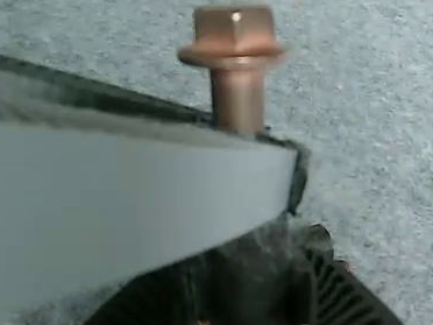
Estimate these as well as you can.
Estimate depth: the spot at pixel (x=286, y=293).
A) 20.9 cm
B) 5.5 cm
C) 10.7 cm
C) 10.7 cm
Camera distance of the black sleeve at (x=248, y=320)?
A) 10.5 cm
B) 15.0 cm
A) 10.5 cm
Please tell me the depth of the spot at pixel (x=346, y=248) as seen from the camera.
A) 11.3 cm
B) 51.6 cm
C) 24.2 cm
C) 24.2 cm
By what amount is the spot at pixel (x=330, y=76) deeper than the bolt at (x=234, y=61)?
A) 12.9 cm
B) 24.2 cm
B) 24.2 cm
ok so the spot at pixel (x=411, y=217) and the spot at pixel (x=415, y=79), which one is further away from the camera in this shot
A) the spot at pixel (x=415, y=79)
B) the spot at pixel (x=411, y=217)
A) the spot at pixel (x=415, y=79)
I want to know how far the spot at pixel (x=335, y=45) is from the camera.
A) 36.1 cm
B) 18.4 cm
A) 36.1 cm
